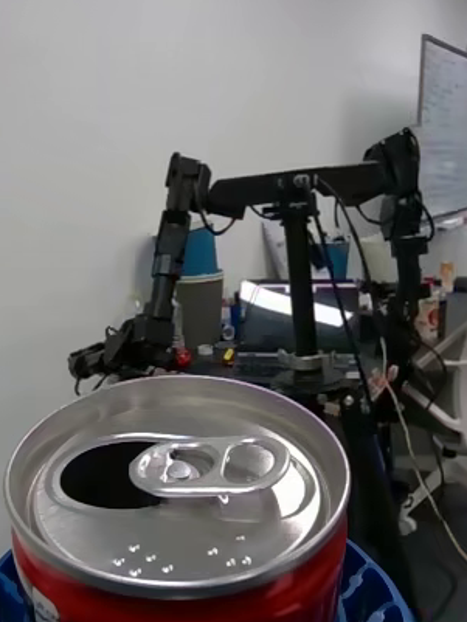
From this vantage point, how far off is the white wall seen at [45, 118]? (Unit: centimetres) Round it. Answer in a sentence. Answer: From where the picture was taken, the white wall seen at [45, 118] is about 164 cm away.
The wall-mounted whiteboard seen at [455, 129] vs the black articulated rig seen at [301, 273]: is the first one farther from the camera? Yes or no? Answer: yes
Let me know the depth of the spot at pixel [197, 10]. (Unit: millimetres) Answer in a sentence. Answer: Measured from the camera, the spot at pixel [197, 10] is 2141 mm away.
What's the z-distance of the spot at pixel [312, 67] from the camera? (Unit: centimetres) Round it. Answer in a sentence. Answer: From the lens, the spot at pixel [312, 67] is about 282 cm away.
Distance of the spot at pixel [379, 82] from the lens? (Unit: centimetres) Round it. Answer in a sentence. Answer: In camera coordinates, the spot at pixel [379, 82] has a depth of 344 cm.
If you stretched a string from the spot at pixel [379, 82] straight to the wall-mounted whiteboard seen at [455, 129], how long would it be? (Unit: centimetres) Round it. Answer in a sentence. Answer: As the crow flies, the spot at pixel [379, 82] to the wall-mounted whiteboard seen at [455, 129] is 53 cm.
